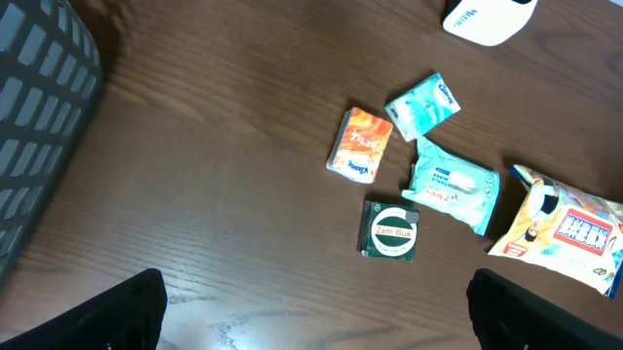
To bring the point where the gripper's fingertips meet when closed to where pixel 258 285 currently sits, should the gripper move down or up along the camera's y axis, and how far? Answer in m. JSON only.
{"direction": "down", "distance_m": 0.088}

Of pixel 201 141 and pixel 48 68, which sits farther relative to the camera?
pixel 201 141

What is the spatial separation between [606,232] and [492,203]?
16.2cm

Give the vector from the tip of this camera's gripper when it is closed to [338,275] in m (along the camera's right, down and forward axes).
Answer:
(0.029, 0.084, 0.275)

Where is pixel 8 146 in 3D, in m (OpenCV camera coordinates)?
(-0.202, -0.019, 0.206)

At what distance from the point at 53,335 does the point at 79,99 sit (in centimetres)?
28.2

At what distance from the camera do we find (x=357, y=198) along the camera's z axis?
1.241 ft

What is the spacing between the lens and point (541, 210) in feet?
1.23

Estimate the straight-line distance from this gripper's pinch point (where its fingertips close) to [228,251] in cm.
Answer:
27.0

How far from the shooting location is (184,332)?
332 millimetres

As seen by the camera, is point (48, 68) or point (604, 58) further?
point (604, 58)

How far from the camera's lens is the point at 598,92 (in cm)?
46.7

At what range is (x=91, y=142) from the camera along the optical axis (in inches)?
12.48

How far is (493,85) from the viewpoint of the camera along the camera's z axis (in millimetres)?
425

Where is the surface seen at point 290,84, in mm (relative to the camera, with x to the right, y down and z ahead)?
(-27, -106, 364)

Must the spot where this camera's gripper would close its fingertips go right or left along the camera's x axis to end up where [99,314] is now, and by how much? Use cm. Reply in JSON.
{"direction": "left", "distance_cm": 4.8}

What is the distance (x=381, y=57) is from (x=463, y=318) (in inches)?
13.77

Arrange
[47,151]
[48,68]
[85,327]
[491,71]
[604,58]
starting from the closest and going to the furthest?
[85,327], [48,68], [47,151], [491,71], [604,58]

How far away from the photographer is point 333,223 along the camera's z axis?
1.216ft

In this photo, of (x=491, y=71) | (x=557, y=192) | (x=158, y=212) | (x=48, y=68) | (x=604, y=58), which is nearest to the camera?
(x=48, y=68)

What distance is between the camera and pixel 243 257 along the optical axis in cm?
34.7

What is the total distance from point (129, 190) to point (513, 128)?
0.48 m

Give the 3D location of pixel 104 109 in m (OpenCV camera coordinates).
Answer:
(-0.214, -0.068, 0.320)

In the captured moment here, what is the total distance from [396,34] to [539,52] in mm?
223

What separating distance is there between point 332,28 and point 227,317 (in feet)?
1.15

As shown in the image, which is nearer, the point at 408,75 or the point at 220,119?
the point at 220,119

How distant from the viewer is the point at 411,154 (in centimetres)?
39.5
